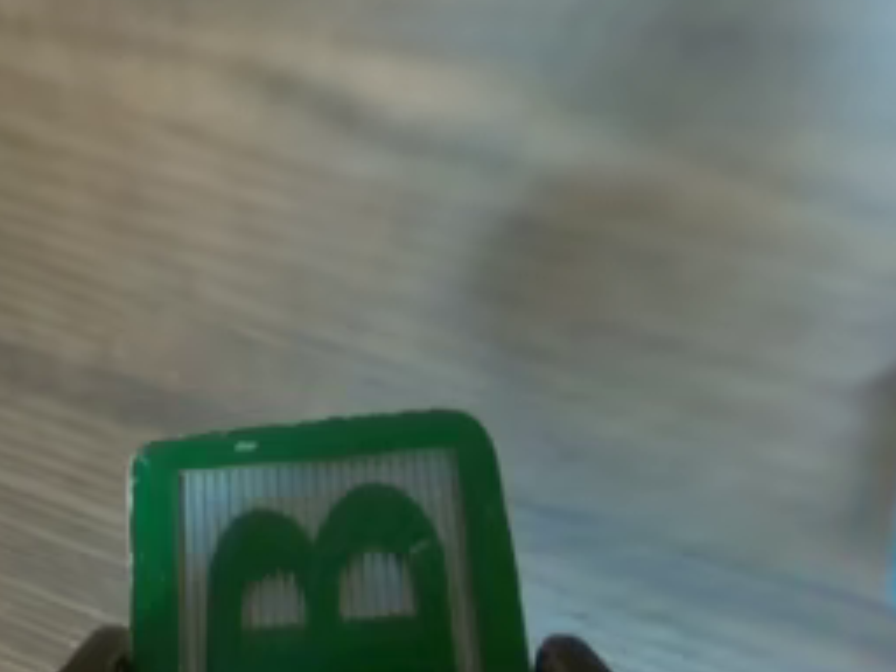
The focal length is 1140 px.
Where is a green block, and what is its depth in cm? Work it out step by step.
Position in the image: (327, 624)
Edges: (136, 640), (519, 603)
Size in pixels = sqrt((519 - 136)^2 + (640 - 603)^2) = 385 px
Physical size ≈ 2.9 cm
Distance from the camera = focal length * physical size / size in pixels = 1140 * 2.9 / 385 = 8.6 cm
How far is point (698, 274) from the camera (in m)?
0.194
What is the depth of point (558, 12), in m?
0.194
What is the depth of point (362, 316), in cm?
21.4
